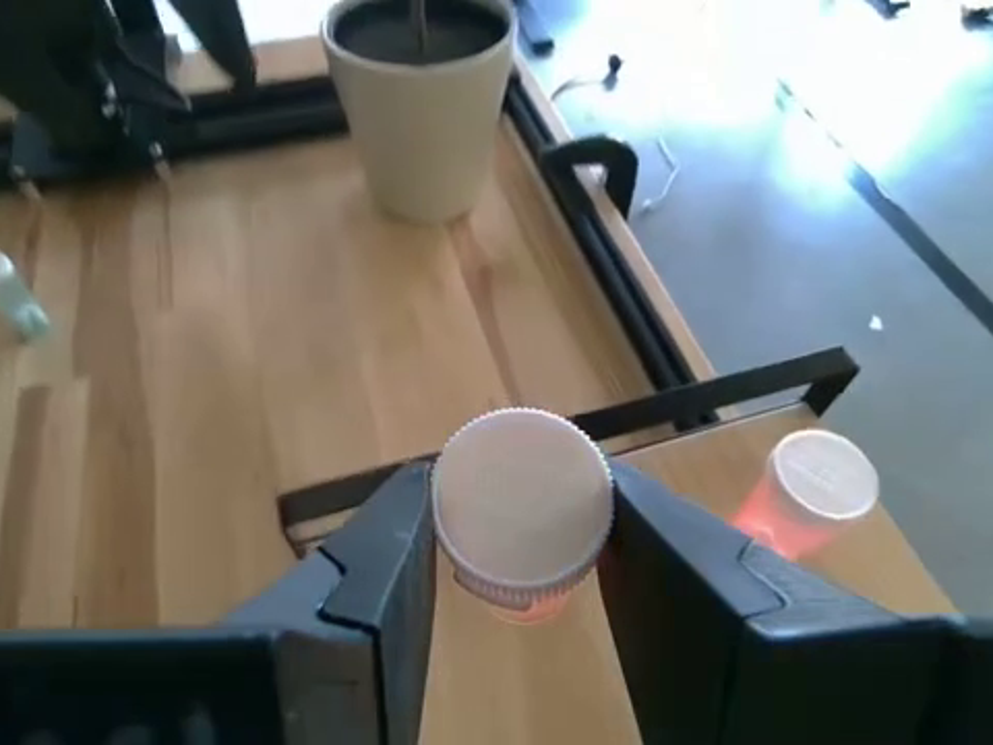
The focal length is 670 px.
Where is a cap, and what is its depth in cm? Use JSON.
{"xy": [522, 479], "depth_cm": 9.4}
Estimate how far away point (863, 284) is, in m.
1.656
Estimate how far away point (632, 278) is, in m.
0.474
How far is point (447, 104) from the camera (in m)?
0.435
